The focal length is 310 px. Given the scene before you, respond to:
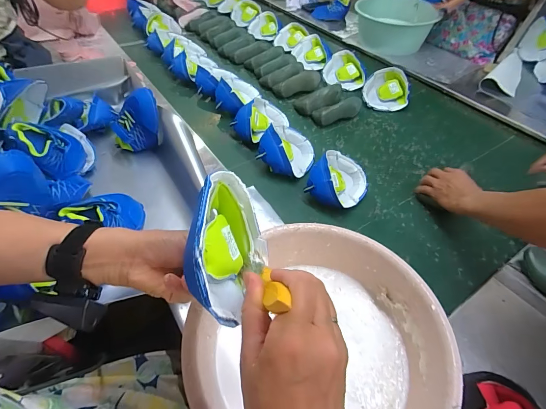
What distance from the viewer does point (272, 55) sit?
1123mm

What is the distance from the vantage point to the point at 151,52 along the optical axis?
117.5cm

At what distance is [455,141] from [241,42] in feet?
2.756

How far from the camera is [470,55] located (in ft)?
3.868

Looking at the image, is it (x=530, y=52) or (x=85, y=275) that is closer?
(x=85, y=275)

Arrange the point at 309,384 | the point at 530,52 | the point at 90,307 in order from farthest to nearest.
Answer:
the point at 530,52
the point at 90,307
the point at 309,384

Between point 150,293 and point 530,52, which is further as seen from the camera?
point 530,52

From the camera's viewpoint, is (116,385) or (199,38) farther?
(199,38)

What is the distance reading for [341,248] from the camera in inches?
18.66

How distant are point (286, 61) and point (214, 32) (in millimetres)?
389

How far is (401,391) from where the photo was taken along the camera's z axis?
1.301 feet

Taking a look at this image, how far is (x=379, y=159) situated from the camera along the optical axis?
828mm

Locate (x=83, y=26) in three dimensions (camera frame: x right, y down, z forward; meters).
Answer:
(-0.727, -0.684, 1.203)

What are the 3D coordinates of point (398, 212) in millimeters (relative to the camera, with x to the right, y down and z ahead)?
(281, 17, 703)

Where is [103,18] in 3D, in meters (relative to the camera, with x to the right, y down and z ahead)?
(-0.752, -0.823, 1.388)

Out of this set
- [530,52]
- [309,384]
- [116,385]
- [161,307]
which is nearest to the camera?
[309,384]

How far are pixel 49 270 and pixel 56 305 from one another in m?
0.038

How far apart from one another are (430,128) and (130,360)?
947 millimetres

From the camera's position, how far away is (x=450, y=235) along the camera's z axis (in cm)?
67.0

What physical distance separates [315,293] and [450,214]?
61.8 cm

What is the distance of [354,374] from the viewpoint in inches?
15.90

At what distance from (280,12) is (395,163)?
3.787 ft

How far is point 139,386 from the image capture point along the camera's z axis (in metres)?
0.451
